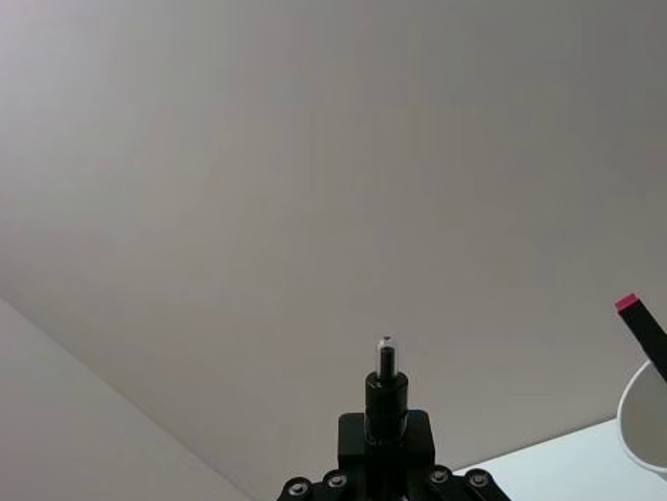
What's the distance from my viewpoint to the spot at pixel (x=66, y=67)? A rough figure will do.
Answer: 0.48 m
Camera distance of the spot at pixel (x=494, y=225)? A rough figure will do.
Answer: 0.40 m
Distance of the spot at pixel (x=536, y=367) from the lens? A rough figure will do.
Answer: 0.46 m
the depth at the spot at pixel (x=61, y=97)? A rough figure will do.
Answer: 0.51 m
Estimate the camera's range to the spot at pixel (x=56, y=403). A rough figure will do.
Answer: 0.71 m
If I drew a straight line from the spot at pixel (x=529, y=83) to the spot at pixel (x=233, y=387), how long would it be? A rough figure will do.
Answer: 0.50 m
how far apart the spot at pixel (x=536, y=367) and the spot at pixel (x=56, y=403)
A rough figure will do.
Answer: 0.58 m
Tell me if the spot at pixel (x=529, y=83) is nearer to the camera than 0.6 m.
Answer: yes
